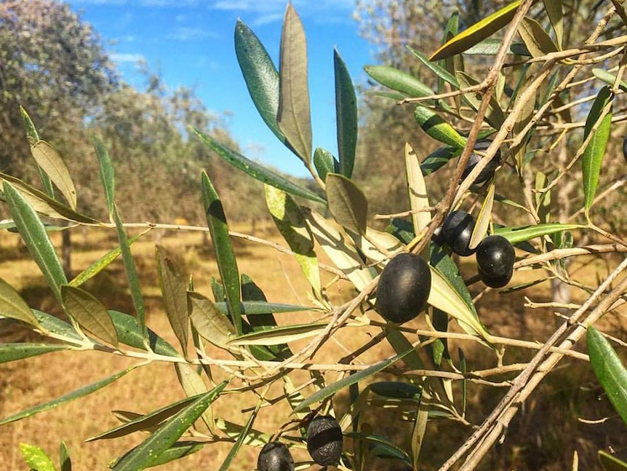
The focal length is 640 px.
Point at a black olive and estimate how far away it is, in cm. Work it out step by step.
Position in the image: (403, 287)
Opposite edges: (391, 321), (415, 254)
Apparent size = √((415 − 391)² + (321 − 254)²) = 71 px
True size ≈ 2.1 cm
Distance = focal length × true size / apparent size = 640 × 2.1 / 71 = 18.9 cm
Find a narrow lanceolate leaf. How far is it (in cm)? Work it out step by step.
Position in the image: (222, 250)
Opposite edges: (204, 171), (240, 333)
Apparent size = √((240 − 204)² + (333 − 171)²) = 166 px
True size ≈ 5.8 cm
Distance = focal length × true size / apparent size = 640 × 5.8 / 166 = 22.4 cm
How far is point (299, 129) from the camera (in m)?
0.190
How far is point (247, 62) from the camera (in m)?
0.219
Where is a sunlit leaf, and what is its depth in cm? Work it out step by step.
Position in the image: (256, 169)
Opposite edges: (192, 129), (324, 202)
Apparent size = √((324 − 192)² + (202 − 129)²) = 151 px
True size ≈ 4.9 cm
Distance = focal length × true size / apparent size = 640 × 4.9 / 151 = 20.8 cm
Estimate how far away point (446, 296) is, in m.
0.229
